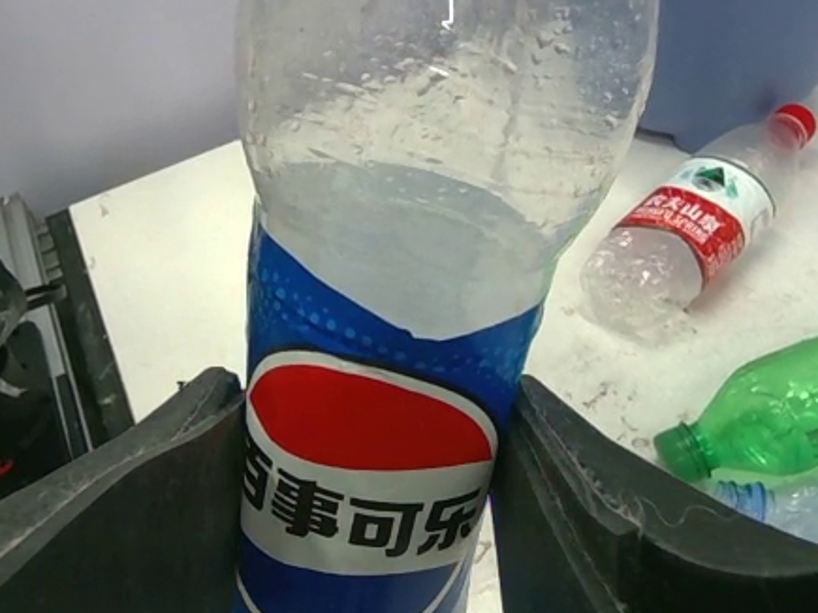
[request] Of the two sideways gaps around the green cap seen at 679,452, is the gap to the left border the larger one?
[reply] yes
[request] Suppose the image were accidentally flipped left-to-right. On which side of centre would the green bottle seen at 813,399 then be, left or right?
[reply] left
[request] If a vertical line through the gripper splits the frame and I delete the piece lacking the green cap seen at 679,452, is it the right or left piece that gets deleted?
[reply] left
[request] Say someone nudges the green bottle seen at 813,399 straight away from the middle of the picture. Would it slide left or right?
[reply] right
